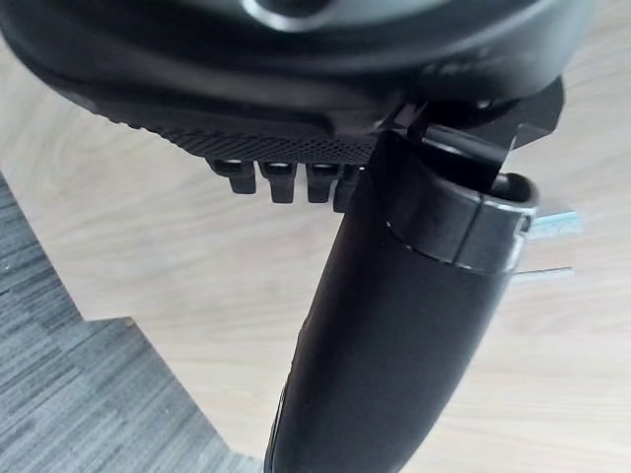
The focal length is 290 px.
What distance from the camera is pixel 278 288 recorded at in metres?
0.296

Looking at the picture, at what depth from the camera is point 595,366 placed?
8.59 inches

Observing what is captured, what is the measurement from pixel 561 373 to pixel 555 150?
0.175 m

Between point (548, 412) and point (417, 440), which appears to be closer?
point (417, 440)

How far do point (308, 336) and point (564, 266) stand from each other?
0.211 metres

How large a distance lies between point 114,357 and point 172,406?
17.4 cm

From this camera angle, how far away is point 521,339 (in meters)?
0.234

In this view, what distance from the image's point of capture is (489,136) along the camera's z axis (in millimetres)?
48

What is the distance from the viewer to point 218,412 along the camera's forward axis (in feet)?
2.010

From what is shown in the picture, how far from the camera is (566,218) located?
0.615 ft

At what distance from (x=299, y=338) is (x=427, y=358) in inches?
1.16

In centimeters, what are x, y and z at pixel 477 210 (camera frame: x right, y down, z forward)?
(2.2, -0.6, 4.4)

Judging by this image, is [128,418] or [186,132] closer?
[186,132]

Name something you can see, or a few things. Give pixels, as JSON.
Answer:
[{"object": "door panel", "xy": [138, 246]}]

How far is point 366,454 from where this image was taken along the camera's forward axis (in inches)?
2.41

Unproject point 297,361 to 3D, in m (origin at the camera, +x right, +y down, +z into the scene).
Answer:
(-0.007, 0.025, 0.066)

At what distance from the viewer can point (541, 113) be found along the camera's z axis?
5.8cm

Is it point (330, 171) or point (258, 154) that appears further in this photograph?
point (330, 171)
